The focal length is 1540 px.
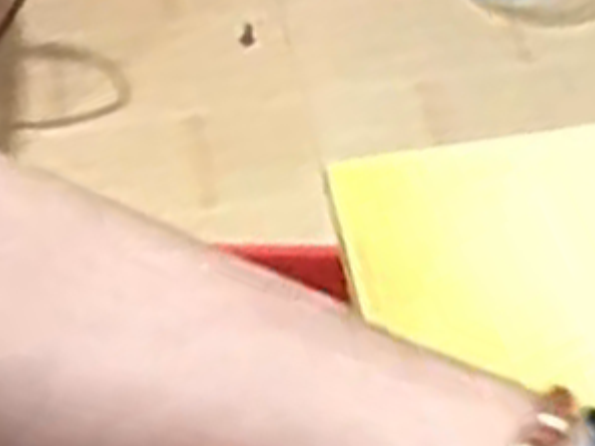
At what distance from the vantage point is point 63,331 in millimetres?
272

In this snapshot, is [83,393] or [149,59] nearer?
[83,393]

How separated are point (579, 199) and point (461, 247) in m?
0.039

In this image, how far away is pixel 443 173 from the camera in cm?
44.7

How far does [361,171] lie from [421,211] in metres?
0.022

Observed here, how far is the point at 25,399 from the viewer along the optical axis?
0.265 meters

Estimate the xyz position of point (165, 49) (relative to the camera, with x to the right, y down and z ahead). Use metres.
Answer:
(-0.096, -0.128, 1.146)

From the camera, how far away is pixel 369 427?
0.280 m

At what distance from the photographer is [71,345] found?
0.890 ft

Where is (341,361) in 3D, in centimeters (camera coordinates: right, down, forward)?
(0.8, 2.6, 28.8)

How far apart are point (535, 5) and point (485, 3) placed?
0.039 metres

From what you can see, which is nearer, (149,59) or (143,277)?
(143,277)

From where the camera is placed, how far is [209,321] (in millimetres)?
283

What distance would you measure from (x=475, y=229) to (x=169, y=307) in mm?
188

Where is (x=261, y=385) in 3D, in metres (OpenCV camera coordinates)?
(-0.006, 0.029, 0.280)

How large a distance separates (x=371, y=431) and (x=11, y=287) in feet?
0.225

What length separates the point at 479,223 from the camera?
1.484 feet

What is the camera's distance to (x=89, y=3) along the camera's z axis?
45.78 inches

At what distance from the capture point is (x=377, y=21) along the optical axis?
1167 millimetres
